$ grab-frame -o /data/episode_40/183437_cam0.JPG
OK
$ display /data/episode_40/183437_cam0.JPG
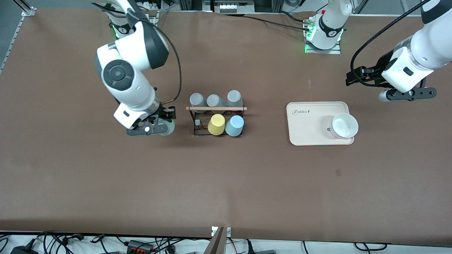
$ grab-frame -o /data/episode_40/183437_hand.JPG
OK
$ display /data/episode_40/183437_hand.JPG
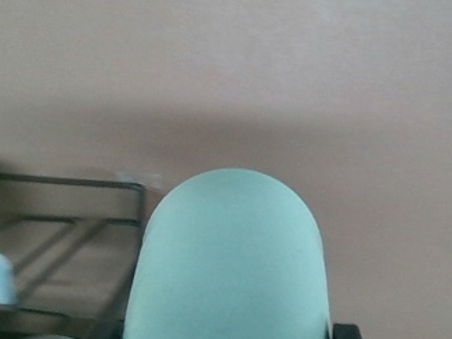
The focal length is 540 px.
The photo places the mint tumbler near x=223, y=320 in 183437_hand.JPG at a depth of 0.137 m.
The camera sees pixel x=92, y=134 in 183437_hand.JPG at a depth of 0.392 m.
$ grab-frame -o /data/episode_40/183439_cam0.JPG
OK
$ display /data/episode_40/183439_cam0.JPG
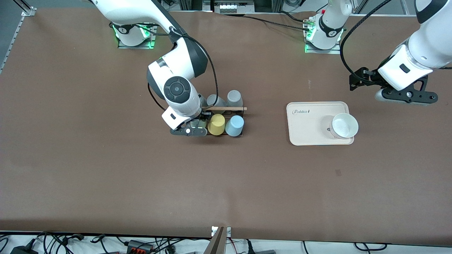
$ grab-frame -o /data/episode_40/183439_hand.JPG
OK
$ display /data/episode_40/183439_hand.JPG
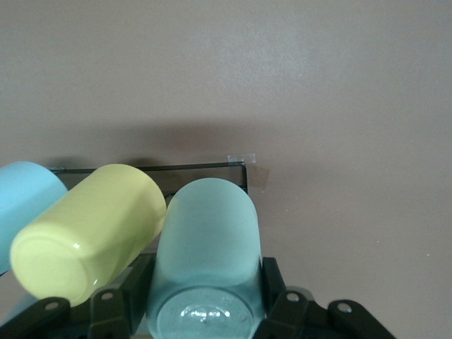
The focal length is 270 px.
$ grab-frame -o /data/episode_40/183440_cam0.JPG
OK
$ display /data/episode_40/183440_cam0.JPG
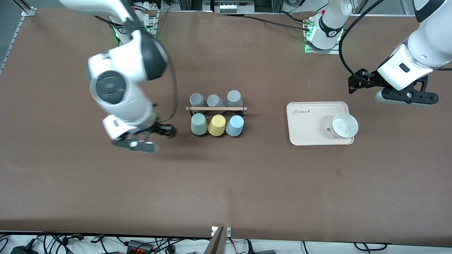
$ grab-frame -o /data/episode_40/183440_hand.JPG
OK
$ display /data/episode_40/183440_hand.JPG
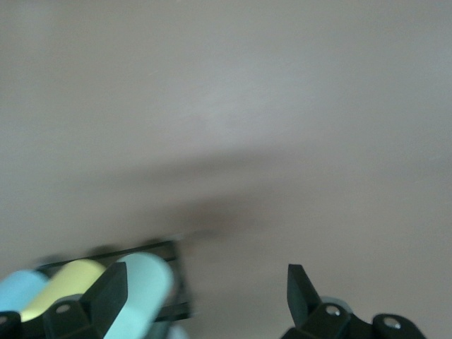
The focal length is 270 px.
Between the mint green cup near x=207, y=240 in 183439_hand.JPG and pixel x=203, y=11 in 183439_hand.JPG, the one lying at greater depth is pixel x=203, y=11 in 183439_hand.JPG.
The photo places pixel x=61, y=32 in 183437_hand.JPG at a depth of 0.379 m.
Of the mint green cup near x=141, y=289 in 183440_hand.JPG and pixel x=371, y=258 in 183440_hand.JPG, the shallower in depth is the mint green cup near x=141, y=289 in 183440_hand.JPG.
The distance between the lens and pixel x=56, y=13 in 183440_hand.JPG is 0.383 m.
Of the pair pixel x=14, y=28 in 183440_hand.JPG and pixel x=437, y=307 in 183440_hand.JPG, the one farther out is pixel x=437, y=307 in 183440_hand.JPG.
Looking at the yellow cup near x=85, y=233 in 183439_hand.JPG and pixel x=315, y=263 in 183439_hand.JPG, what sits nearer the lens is the yellow cup near x=85, y=233 in 183439_hand.JPG.
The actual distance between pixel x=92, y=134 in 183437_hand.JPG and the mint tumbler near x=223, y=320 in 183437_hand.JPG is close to 0.280 m.
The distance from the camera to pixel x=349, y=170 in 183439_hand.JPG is 0.304 m.
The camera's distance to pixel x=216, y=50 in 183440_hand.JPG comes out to 0.394 m.
